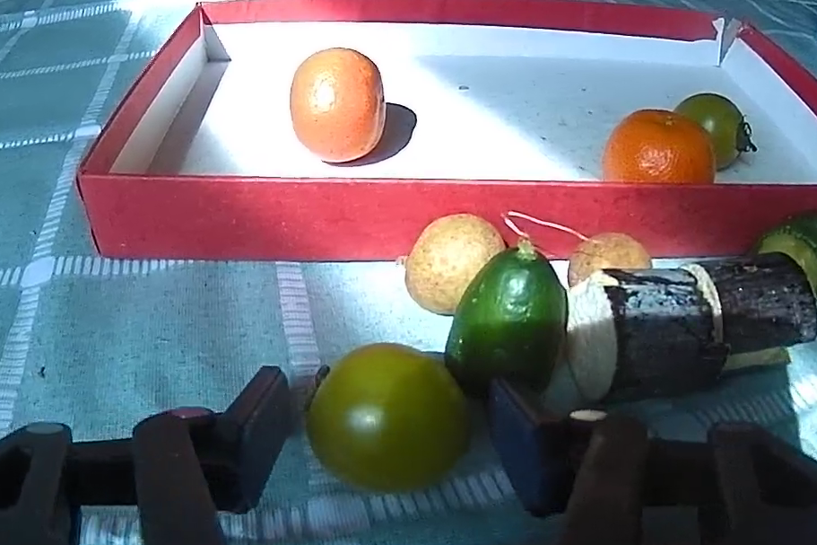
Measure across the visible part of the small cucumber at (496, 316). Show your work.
True span: about 2.9 cm
Edges: (456, 306), (564, 334)
Span in the image = sqrt((564 - 456)^2 + (334 - 306)^2) = 112 px
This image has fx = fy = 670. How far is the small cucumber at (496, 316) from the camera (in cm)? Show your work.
Depth = focal length * true span / span in the image = 670 * 2.9 / 112 = 17.3 cm
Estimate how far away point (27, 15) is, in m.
0.45
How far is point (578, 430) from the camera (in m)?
0.10
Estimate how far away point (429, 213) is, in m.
0.20
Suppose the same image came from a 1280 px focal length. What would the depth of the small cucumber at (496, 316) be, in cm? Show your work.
Depth = focal length * true span / span in the image = 1280 * 2.9 / 112 = 33.1 cm
